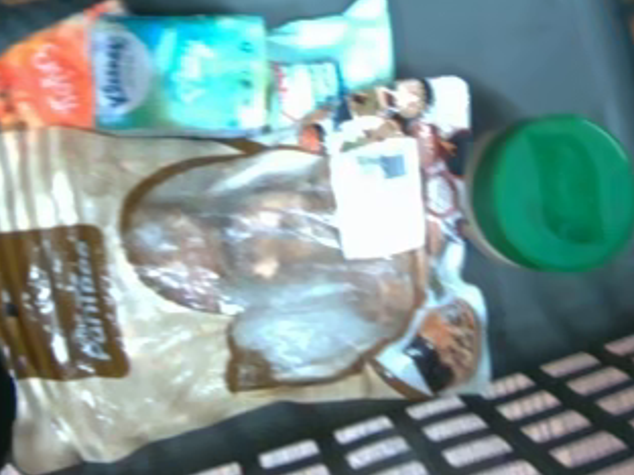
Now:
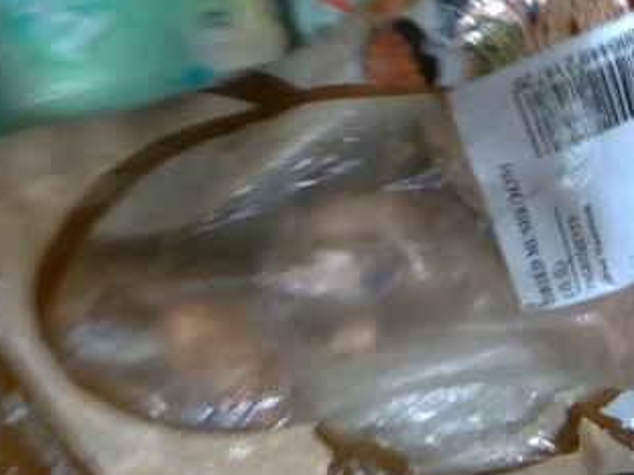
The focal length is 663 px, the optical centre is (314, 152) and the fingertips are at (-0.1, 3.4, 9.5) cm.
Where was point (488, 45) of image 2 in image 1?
[348, 141]
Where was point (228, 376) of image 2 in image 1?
[202, 271]
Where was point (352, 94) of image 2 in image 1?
[290, 148]
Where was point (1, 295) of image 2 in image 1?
[106, 205]
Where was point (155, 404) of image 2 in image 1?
[162, 279]
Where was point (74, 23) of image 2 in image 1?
[192, 89]
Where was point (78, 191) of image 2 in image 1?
[150, 171]
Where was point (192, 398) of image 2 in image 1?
[182, 280]
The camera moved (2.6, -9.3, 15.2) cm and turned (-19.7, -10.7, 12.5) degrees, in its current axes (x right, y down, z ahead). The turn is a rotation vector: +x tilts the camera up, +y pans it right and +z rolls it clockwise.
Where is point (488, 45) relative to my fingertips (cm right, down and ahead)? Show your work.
In image 1: (348, 141)
Lens distortion: small
Without the rotation = (348, 141) rotated by (19.7, 10.7, -12.5) degrees = (452, -123)
Parallax in y = -123 − 45 = -168 px
Pixels from centre = -123 − 152 = -275 px
Depth = (focal length × move down − pixels from centre × move ahead) ÷ parallax = (663 × (-9.3) − (-275) × 15.2) ÷ (-168) = (-6165.9 − (-4180)) ÷ (-168) = -1985.9 ÷ (-168) = 11.8 cm
Right of the camera = (x − centre x) × depth ÷ focal length = (488 − 314) × 11.8 ÷ 663 = 3.1 cm
Down from the camera = (y − centre y) × depth ÷ focal length = (45 − 152) × 11.8 ÷ 663 = -1.9 cm
From the fingertips = (right, down, depth) − fingertips = (3.1, -1.9, 11.8) − (-0.1, 3.4, 9.5) = (3.2, -5.3, 2.3) cm
Would closing now pinch that exact spot? no
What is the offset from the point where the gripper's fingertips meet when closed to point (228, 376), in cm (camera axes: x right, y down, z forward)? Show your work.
In image 1: (202, 271)
Lens distortion: small
Without the rotation = (202, 271) rotated by (19.7, 10.7, -12.5) degrees = (330, 49)
Parallax in y = 49 − 376 = -327 px
Pixels from centre = 49 − 152 = -103 px
Depth = (focal length × move down − pixels from centre × move ahead) ÷ parallax = (663 × (-9.3) − (-103) × 15.2) ÷ (-327) = (-6165.9 − (-1565.6)) ÷ (-327) = -4600.3 ÷ (-327) = 14.1 cm
Right of the camera = (x − centre x) × depth ÷ focal length = (228 − 314) × 14.1 ÷ 663 = -1.8 cm
Down from the camera = (y − centre y) × depth ÷ focal length = (376 − 152) × 14.1 ÷ 663 = 4.8 cm
From the fingertips = (right, down, depth) − fingertips = (-1.8, 4.8, 14.1) − (-0.1, 3.4, 9.5) = (-1.7, 1.4, 4.6) cm
Would closing now pinch that exact spot? no
